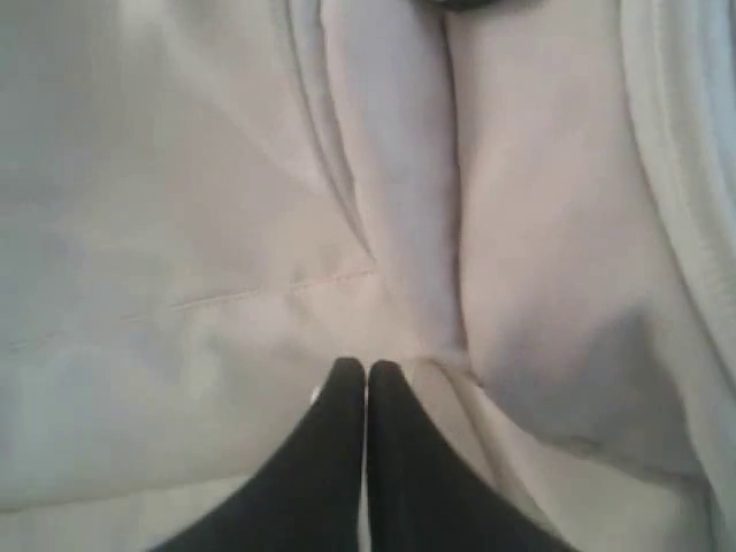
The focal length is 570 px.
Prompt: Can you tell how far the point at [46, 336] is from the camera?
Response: From the lens, the point at [46, 336] is about 0.282 m away.

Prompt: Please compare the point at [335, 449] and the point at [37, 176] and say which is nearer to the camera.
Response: Of the two, the point at [335, 449] and the point at [37, 176], the one nearest the camera is the point at [335, 449].

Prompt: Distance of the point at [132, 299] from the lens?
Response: The point at [132, 299] lies at roughly 0.270 m from the camera.

